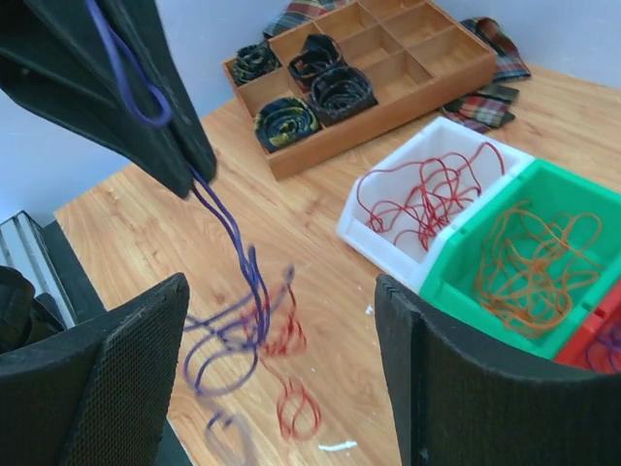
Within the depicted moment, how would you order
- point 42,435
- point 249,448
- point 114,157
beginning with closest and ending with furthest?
point 42,435
point 249,448
point 114,157

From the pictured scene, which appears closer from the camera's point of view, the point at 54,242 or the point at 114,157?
the point at 54,242

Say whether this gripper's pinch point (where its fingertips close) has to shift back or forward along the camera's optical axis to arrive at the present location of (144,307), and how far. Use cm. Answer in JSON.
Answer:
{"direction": "back", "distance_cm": 4.3}

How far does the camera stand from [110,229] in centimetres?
60.1

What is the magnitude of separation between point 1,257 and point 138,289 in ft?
0.86

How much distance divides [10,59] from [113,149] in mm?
46

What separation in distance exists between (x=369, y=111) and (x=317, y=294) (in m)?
0.26

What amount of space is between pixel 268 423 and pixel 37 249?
0.45 m

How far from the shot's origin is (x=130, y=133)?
143 mm

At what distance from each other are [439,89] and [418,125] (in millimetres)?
56

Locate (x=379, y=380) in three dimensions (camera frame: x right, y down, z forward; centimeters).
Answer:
(6.5, 13.9, 39.6)

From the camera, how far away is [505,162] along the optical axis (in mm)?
443

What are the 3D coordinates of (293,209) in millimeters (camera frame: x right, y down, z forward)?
(-23, -32, 557)

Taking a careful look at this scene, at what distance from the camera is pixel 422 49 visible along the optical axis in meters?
0.63

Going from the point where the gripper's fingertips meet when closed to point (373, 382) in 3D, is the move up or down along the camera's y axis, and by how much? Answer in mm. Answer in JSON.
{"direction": "down", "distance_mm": 123}

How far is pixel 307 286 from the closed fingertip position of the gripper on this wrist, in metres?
0.33

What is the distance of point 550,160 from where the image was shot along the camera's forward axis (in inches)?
20.76

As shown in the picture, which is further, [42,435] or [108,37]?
[108,37]

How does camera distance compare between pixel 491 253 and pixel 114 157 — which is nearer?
pixel 491 253

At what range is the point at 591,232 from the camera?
411 mm

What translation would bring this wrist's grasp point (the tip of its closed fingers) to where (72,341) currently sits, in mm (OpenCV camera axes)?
(-39, 4, -65)

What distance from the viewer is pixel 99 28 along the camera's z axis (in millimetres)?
117

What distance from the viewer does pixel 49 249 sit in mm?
614

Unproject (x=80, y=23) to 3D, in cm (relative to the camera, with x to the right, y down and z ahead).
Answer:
(-6.5, -5.9, 11.4)

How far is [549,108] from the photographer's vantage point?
1.921ft

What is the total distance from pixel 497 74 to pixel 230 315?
0.52 m

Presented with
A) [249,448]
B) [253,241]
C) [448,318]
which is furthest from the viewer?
[253,241]
